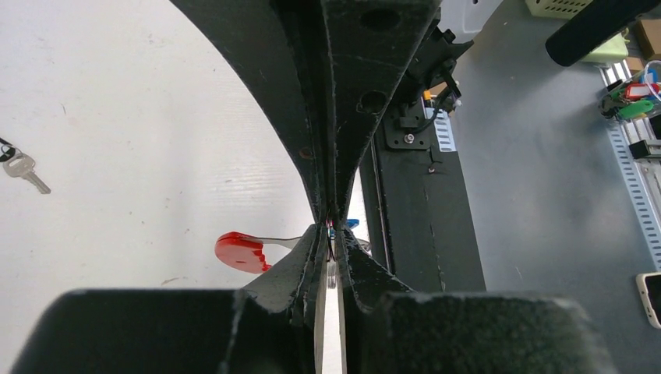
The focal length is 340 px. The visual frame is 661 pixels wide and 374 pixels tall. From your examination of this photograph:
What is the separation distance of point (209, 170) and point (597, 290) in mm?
582

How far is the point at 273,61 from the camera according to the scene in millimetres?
86

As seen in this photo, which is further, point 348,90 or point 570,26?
point 570,26

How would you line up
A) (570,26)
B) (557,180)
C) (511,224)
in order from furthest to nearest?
1. (570,26)
2. (557,180)
3. (511,224)

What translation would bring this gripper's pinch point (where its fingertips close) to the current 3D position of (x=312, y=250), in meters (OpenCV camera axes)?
(-0.005, 0.001, -0.041)

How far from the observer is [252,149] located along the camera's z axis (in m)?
0.425

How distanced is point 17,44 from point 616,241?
87.7cm

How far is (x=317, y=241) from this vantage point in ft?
0.383

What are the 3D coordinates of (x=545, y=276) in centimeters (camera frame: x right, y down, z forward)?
(30.5, 12.6, 48.5)

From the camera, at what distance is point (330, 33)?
0.244 ft

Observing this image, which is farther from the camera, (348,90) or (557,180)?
(557,180)

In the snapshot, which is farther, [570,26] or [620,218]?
[570,26]

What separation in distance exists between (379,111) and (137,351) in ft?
0.282

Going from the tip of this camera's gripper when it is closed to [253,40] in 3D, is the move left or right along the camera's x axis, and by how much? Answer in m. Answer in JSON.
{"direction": "left", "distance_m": 0.018}

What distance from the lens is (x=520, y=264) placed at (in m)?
0.480

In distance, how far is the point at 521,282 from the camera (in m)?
0.472

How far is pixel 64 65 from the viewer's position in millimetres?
395

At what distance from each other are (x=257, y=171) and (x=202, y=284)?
0.474 ft

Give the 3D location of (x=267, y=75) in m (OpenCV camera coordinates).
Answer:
(-0.018, -0.031, 0.091)

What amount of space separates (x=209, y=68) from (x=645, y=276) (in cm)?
72.3

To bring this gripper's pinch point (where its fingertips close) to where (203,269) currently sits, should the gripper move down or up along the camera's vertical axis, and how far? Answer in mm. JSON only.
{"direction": "down", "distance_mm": 69}

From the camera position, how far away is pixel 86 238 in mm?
349

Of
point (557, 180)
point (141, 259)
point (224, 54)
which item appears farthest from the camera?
point (557, 180)

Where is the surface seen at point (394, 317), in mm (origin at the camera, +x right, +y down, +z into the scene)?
(6, 12, 32)

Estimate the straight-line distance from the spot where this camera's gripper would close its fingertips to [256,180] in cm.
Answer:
28.4

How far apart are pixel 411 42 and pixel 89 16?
0.511 metres

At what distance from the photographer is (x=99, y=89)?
398 mm
